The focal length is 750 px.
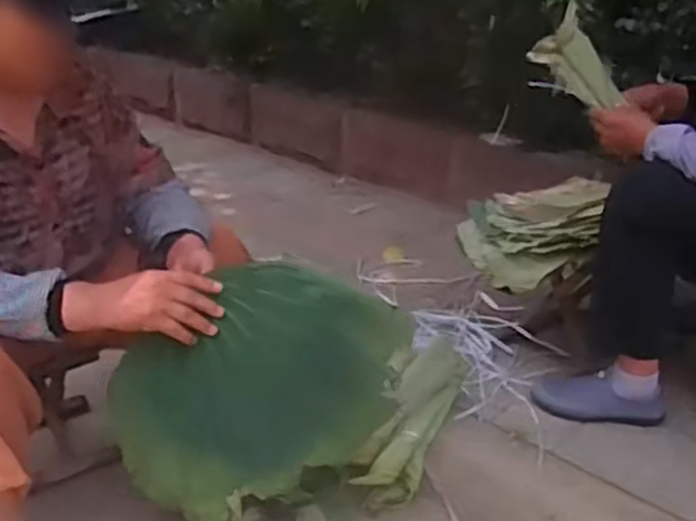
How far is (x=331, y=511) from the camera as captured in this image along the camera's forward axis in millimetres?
1361

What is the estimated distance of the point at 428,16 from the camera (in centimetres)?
235.5

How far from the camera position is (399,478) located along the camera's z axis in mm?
1350

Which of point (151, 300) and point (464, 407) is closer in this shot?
point (151, 300)

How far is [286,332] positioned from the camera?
1.14m

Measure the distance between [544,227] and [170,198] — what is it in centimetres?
72.2

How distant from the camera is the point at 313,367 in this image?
3.747 ft

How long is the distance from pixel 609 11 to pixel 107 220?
1.32m

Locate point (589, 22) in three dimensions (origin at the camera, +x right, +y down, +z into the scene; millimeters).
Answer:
(617, -592, 1929)

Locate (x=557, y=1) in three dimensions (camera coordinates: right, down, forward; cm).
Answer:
(56.7, -68.1, 206.0)

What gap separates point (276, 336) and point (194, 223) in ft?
0.90

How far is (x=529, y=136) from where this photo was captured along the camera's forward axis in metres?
2.38

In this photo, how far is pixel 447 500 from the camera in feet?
4.45

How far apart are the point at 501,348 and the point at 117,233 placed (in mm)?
844

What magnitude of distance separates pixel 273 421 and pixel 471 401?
21.37 inches

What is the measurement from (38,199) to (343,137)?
1.71m

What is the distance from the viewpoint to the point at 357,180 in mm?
2909

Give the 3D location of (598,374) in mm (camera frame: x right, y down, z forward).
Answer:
(512, 231, 1460)

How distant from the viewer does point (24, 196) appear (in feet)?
3.86
